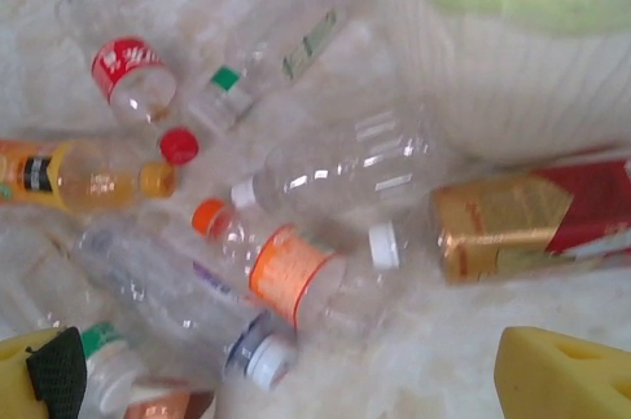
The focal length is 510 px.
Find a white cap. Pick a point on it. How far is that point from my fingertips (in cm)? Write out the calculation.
Where the fingertips would meet: at (290, 352), depth ≈ 9.3 cm
White cap: at (274, 358), depth ≈ 32.0 cm
Forward = object depth - fingertip depth = 32.0 - 9.3 = 22.7 cm
Right of the fingertips ≈ -0.9 cm
Down from the fingertips ≈ 9.0 cm
Total distance = √(forward² + right² + down²) = √(22.7² + (-0.9)² + 9.0²) = 24.4 cm
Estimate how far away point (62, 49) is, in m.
0.552
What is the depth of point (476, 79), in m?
0.294
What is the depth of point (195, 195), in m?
0.434
